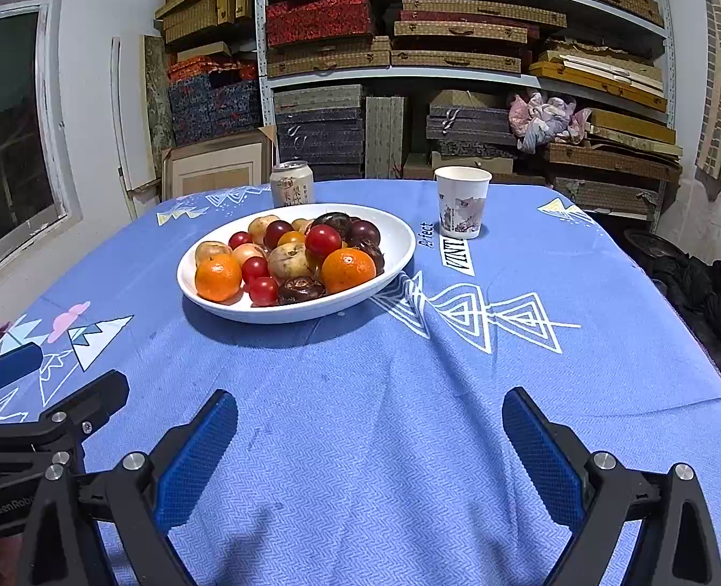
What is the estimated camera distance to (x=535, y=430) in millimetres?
82

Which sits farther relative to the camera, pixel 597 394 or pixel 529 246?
pixel 529 246

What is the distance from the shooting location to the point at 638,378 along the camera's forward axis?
0.190m

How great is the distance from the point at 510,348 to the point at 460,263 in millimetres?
143

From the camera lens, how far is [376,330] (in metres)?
0.273

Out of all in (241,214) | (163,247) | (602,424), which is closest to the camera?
(602,424)

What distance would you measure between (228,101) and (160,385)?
1572mm

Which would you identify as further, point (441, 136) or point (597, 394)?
point (441, 136)

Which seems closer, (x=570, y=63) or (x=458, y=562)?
(x=458, y=562)

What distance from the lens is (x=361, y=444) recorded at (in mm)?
184

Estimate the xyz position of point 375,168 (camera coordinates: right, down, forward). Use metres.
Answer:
(0.062, -0.547, 1.387)

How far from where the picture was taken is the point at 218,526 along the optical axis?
13.5 centimetres

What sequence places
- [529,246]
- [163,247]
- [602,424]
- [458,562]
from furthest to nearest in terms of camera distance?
1. [163,247]
2. [529,246]
3. [602,424]
4. [458,562]

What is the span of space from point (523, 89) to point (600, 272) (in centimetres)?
121.2

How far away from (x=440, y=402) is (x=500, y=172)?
130.9cm

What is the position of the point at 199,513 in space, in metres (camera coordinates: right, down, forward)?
(-0.093, 0.124, 0.141)

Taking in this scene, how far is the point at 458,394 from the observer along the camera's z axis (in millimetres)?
207

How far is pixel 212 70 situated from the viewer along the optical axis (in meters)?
1.302

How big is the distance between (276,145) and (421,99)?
2.192ft

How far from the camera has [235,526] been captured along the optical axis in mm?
137

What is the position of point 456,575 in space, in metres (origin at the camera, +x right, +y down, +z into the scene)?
(0.044, 0.134, 0.109)

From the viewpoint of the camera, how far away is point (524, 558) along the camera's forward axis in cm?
10.9

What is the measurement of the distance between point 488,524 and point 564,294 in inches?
9.82
